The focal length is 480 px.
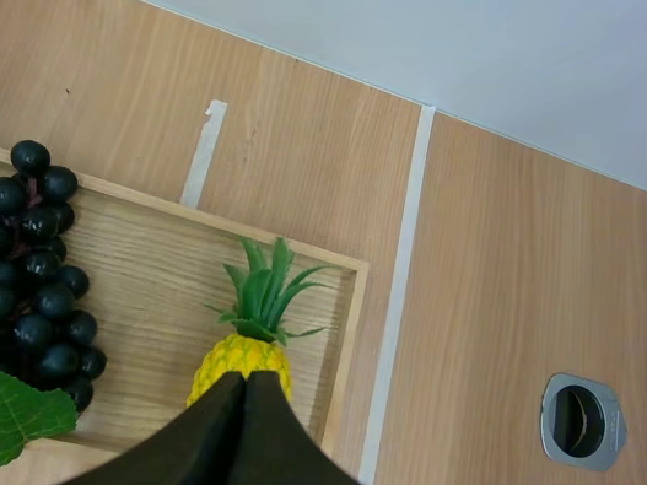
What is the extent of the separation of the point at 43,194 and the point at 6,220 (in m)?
0.02

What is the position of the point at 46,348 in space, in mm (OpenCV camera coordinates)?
(-145, 55, 239)

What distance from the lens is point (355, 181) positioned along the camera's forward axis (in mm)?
373

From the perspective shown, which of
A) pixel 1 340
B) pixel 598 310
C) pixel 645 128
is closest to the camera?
pixel 1 340

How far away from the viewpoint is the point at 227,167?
0.34 m

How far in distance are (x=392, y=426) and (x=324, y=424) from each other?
61 mm

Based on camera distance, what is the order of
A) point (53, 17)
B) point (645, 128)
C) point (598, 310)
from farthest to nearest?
point (598, 310) → point (645, 128) → point (53, 17)

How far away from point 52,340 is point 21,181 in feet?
0.32

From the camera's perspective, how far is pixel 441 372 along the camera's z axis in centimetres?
35.8

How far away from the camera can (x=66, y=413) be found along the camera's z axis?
23.9 centimetres

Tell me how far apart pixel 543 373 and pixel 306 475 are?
0.37m

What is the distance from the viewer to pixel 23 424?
23.5cm

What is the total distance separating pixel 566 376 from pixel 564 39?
25.3 centimetres

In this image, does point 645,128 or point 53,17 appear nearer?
point 53,17

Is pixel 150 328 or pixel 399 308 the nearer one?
pixel 150 328

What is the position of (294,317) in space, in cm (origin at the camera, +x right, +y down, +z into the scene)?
(-2.0, 5.2, 32.5)

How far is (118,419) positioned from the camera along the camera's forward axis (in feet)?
0.91

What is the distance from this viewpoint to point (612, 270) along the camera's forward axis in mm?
426

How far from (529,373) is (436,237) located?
13.1cm

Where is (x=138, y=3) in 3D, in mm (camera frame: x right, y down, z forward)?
(-138, -179, 353)

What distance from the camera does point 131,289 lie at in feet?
0.98

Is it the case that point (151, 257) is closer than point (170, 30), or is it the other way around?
point (151, 257)

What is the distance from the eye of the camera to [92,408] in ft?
0.90
